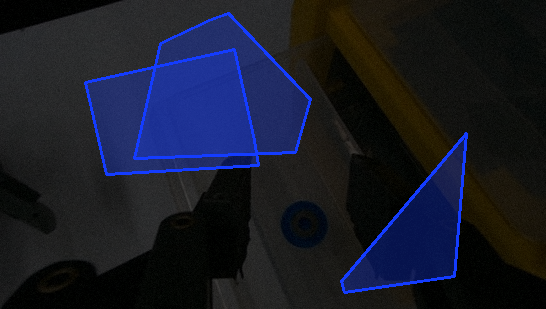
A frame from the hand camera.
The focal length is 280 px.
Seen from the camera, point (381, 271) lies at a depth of seven centimetres.
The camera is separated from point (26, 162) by twenty-three centimetres.
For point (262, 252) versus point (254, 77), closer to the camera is point (254, 77).
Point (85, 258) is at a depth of twenty centimetres.
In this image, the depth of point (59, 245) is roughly twenty centimetres.
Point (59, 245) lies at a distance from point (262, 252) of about fifteen centimetres.
